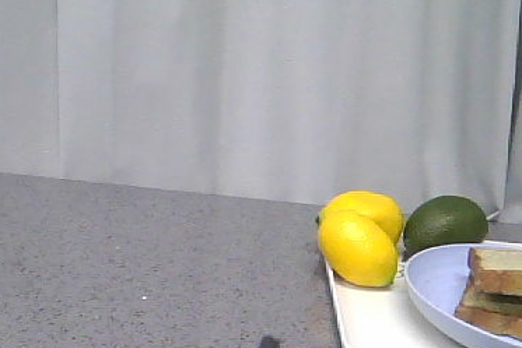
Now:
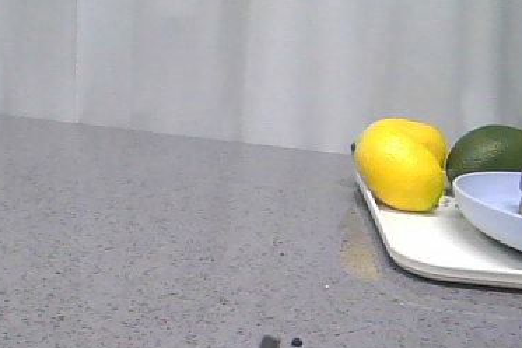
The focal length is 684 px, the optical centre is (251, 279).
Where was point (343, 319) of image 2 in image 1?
out of view
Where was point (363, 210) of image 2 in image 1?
[324, 284]
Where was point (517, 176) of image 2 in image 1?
[466, 250]
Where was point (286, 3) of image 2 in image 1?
[257, 68]
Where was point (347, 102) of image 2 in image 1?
[317, 157]
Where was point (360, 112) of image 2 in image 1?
[329, 165]
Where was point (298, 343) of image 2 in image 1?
out of view
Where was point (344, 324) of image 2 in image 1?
out of view
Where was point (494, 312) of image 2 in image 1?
out of view
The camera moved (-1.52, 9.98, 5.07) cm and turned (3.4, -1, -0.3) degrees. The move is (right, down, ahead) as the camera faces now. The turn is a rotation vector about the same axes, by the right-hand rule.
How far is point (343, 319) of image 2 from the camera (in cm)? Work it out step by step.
In image 1: out of view, so can't triangulate
Estimated depth: about 36.6 cm
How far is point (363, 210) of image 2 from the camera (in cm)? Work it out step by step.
In image 1: (324, 284)
Lens distortion: small
With the camera's turn undone = (324, 284) rotated by (-3.4, 1, 0.3) degrees = (336, 325)
Disparity in y = 325 - 210 = 115 px
Pixels from centre = 325 - 279 = 46 px
Depth = (focal length * move down - pixels from centre * move ahead) / disparity = (684 * 9.98 - 46 * 5.07) / 115 = (6826.32 - 233.22) / 115 = 6593.1 / 115 = 57.3 cm
